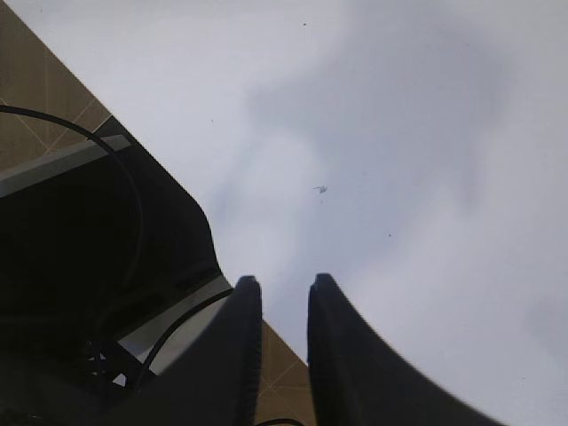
Could you estimate how far the spot at pixel [504, 224] is from the camera?
Roughly 29.8 cm.
Could you estimate how far the spot at pixel [546, 28] is from the camera?
Roughly 28.9 cm.
Could you estimate how far the spot at pixel [462, 59] is from the camera?
Roughly 29.7 cm.
Could you estimate how far the spot at pixel [374, 287] is from the camera?
Roughly 31.0 cm.
Could you estimate how far the spot at pixel [505, 206] is from the camera?
Roughly 29.7 cm.
Could you estimate how far the spot at pixel [199, 122] is from the camera?
Roughly 32.2 cm.
Compute the depth of the spot at pixel [498, 110] in camera coordinates.
Roughly 29.5 cm.
How far do you reckon the spot at pixel [546, 28] is from the spot at pixel [504, 224]?
Roughly 13.2 cm.
